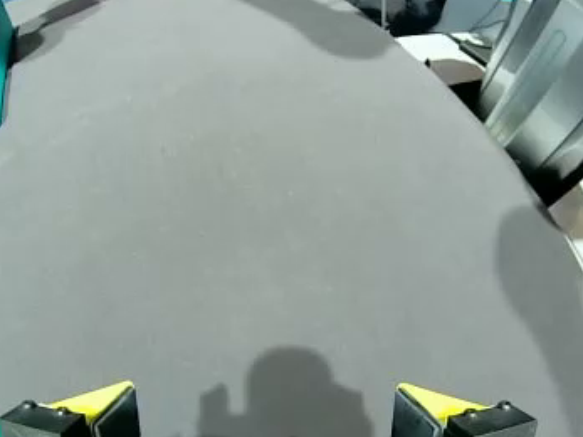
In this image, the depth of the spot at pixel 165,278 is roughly 29.7 cm.
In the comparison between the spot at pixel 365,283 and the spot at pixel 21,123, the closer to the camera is the spot at pixel 365,283.
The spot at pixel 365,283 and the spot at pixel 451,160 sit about 20.0 cm from each other.
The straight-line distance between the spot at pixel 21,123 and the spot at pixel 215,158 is 30.3 cm.
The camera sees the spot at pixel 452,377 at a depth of 27.4 cm.
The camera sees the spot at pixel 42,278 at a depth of 28.2 cm.
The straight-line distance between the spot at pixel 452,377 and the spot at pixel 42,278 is 40.0 cm.
